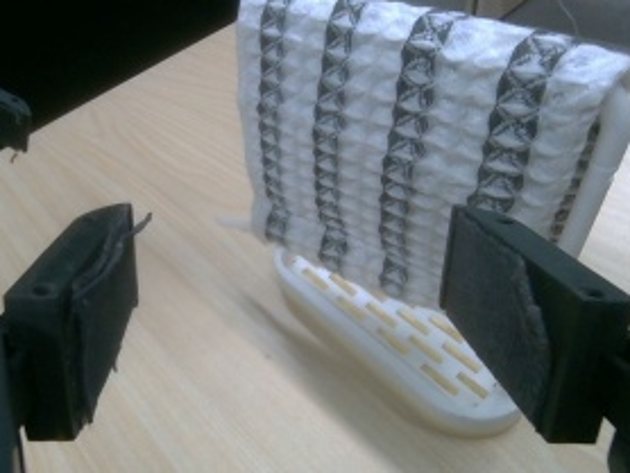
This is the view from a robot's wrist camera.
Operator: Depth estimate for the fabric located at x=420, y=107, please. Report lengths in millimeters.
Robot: 164 mm
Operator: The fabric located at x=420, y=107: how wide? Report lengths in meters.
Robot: 0.139 m
